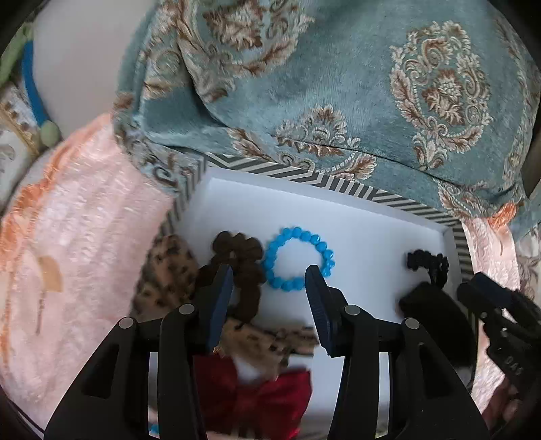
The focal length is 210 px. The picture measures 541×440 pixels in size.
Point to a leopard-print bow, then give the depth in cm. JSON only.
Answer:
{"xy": [169, 271], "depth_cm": 11.5}

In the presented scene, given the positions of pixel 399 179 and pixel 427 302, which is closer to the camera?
pixel 427 302

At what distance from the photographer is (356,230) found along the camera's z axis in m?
0.20

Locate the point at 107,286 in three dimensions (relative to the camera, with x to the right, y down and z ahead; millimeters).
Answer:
(-141, 57, 136)

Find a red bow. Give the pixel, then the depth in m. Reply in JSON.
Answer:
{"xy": [256, 395], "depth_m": 0.108}

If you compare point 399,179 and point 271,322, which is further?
point 399,179

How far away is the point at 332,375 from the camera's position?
0.425ft

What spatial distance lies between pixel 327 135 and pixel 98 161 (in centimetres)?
33.0

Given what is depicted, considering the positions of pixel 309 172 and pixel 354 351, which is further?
pixel 309 172

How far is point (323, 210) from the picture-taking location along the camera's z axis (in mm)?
213

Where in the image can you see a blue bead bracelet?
[299, 258]

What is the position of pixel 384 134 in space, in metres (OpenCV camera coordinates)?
(0.152, -0.113, 0.224)

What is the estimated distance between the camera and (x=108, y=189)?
20.6 cm

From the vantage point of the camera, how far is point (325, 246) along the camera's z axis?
186 millimetres

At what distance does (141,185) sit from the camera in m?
0.21

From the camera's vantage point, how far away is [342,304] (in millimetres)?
81

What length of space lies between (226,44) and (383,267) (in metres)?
0.31

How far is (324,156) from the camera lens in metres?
0.23

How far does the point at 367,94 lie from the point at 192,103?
0.733 ft

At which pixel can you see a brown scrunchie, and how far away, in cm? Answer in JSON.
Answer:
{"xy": [241, 261], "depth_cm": 16.1}

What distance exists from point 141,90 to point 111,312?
10.08 inches
